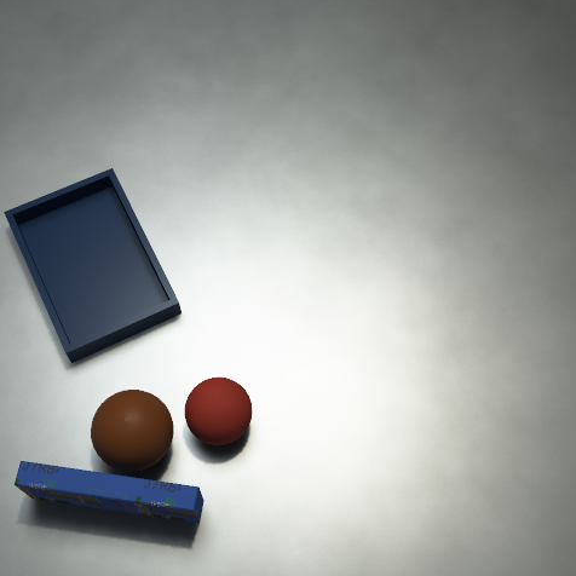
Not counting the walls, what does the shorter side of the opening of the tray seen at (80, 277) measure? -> 66 mm.
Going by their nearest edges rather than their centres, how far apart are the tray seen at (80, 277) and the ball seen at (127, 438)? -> 40 mm.
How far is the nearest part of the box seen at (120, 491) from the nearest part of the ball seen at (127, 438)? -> 6 mm.
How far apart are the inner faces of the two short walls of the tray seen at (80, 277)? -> 98 mm.
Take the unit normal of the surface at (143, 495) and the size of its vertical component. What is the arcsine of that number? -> 89°.
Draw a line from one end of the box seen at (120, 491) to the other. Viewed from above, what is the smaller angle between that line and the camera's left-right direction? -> 9°.
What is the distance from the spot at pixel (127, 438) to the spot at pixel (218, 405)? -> 53 mm.
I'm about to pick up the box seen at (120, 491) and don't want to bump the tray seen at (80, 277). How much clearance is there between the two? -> 71 mm.
